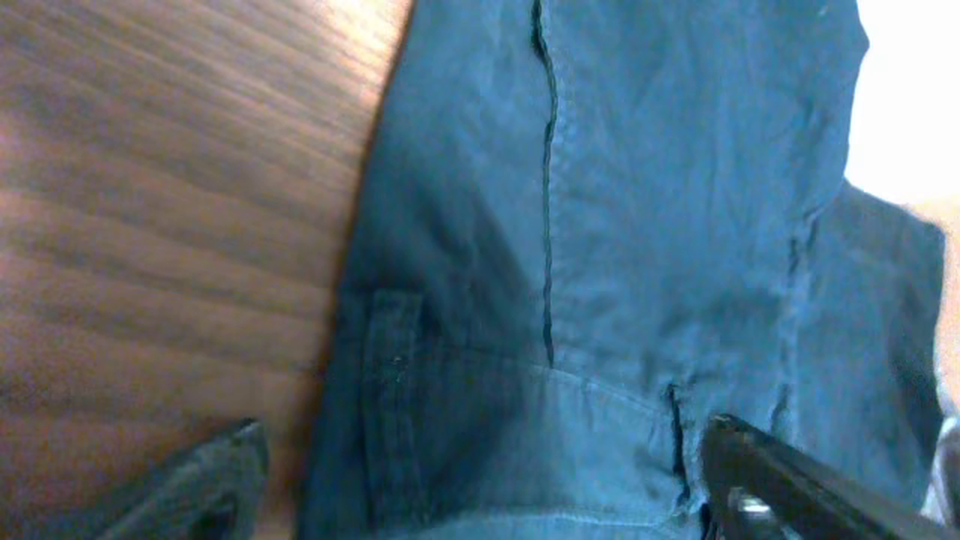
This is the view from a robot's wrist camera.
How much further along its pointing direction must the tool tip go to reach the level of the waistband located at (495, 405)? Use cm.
The waistband located at (495, 405): 4.4cm.
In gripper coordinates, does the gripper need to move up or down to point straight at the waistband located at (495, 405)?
The gripper should go down.
